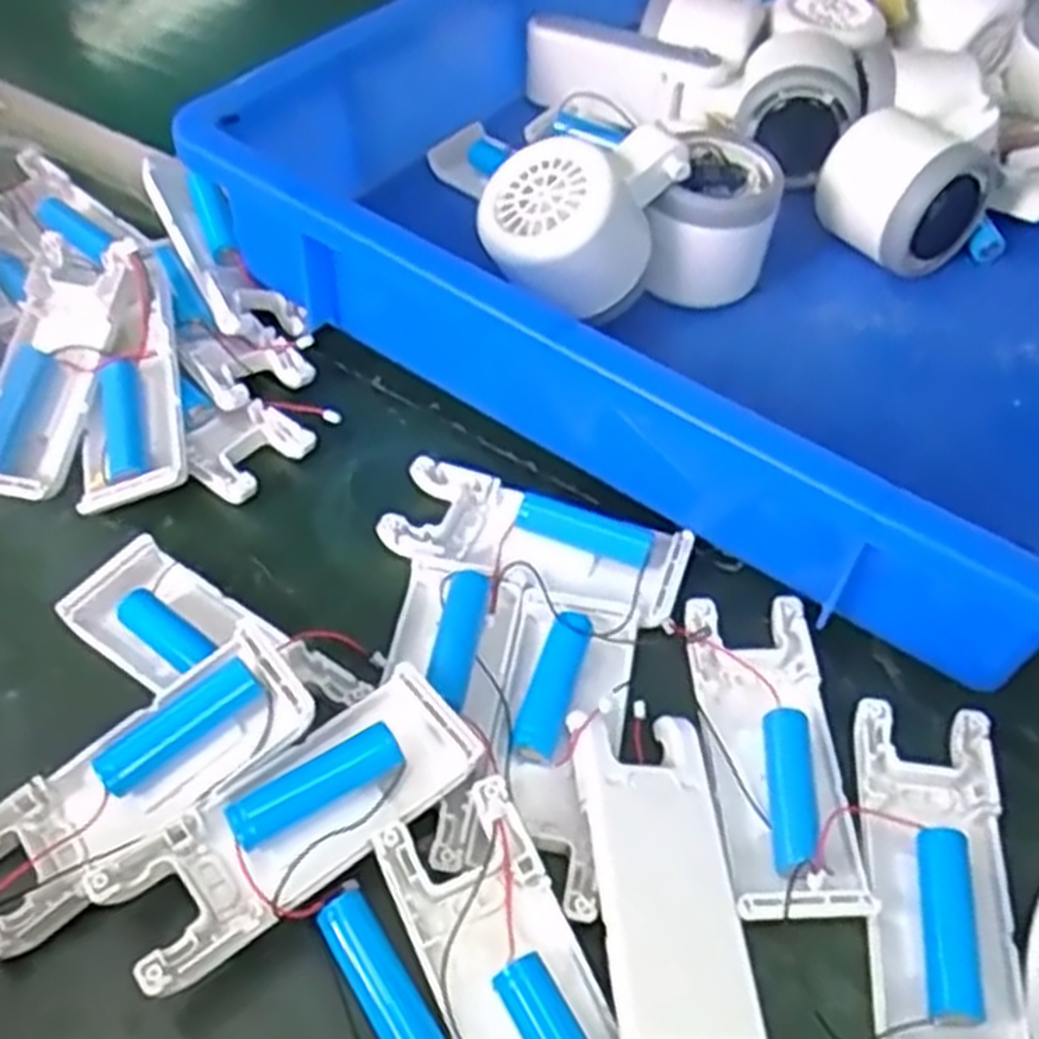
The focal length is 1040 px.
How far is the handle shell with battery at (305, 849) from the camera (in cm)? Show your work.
Opposite edges: (134, 979), (483, 747)
Physical size ≈ 11.7 cm
Apparent size = √((483 - 134)² + (979 - 747)²) = 419 px
Depth = focal length × physical size / apparent size = 1040 × 11.7 / 419 = 29.0 cm
